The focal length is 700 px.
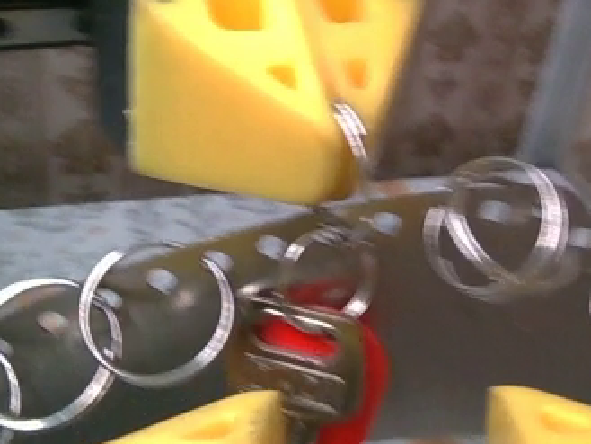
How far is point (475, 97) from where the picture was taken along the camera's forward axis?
90.0cm

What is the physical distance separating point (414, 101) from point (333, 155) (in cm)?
79.4

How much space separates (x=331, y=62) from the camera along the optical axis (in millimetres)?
109

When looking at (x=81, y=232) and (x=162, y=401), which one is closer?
(x=162, y=401)

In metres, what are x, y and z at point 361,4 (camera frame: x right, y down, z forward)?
(0.012, -0.038, 0.120)

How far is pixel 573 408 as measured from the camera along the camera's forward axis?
0.265 feet

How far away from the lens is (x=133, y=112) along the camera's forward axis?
117 millimetres

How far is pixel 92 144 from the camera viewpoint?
767mm

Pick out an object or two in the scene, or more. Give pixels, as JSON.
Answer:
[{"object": "keys", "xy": [329, 434]}, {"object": "keyring", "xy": [352, 133]}, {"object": "linked spare rings", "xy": [85, 311]}]

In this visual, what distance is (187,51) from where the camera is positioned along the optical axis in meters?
0.103

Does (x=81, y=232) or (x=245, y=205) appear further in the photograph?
(x=245, y=205)

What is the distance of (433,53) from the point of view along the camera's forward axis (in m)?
0.839

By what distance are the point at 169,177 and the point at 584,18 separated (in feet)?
2.861

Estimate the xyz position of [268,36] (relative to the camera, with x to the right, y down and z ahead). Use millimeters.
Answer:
(-4, -28, 107)

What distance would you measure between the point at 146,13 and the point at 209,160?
0.025m

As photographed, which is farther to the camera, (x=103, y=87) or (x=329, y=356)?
(x=103, y=87)

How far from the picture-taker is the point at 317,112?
4.06 inches

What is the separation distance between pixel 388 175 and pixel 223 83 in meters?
0.833
